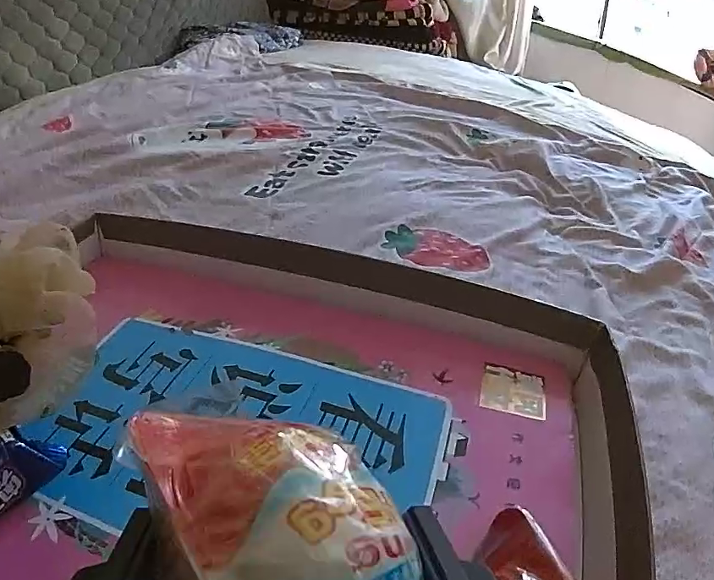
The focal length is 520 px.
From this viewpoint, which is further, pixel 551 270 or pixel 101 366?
pixel 551 270

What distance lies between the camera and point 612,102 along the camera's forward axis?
2351 millimetres

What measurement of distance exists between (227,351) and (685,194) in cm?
65.1

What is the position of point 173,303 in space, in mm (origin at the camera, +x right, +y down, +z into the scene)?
(-96, 6, 262)

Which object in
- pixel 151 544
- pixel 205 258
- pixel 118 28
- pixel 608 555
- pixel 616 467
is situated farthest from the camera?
pixel 118 28

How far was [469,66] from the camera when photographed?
1.419 metres

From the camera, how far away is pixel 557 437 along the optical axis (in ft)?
0.688

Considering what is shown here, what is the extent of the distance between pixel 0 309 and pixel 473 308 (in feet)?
0.696

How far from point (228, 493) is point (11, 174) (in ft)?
1.474

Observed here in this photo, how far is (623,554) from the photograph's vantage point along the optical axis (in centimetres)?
14.2

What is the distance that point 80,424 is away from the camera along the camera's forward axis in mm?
183

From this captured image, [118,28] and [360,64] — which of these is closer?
[118,28]

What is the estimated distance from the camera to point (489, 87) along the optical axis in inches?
44.52

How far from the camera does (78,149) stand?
1.475 feet

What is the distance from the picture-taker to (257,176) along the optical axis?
16.81 inches

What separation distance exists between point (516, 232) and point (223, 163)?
25.2 cm

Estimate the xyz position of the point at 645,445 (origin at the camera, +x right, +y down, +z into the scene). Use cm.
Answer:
(14.4, 6.8, 21.9)

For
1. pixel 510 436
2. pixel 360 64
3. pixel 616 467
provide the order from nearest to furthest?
pixel 616 467, pixel 510 436, pixel 360 64

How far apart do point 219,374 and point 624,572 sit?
0.591ft

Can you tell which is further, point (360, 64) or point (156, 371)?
point (360, 64)

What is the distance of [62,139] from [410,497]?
0.504 m

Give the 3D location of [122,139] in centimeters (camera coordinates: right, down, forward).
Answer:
(-22.9, -16.2, 47.5)

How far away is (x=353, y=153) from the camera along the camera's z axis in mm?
491
